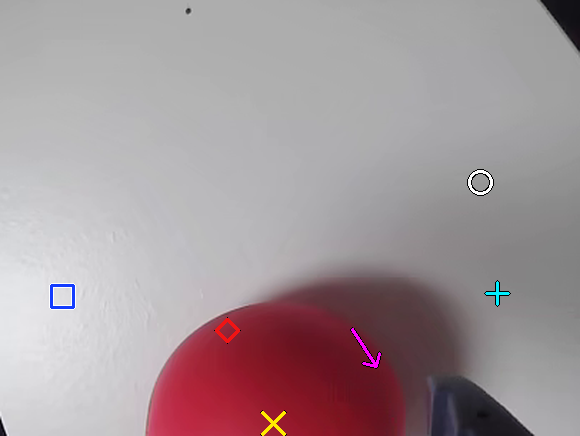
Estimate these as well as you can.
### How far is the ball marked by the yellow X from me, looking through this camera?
approx. 15.8 centimeters

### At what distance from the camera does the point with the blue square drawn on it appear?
approx. 21.1 centimeters

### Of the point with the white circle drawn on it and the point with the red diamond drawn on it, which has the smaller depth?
the point with the red diamond drawn on it

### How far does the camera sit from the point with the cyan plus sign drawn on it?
approx. 20.0 centimeters

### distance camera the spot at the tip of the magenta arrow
approx. 17.3 centimeters

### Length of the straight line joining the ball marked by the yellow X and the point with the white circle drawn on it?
approx. 8.4 centimeters

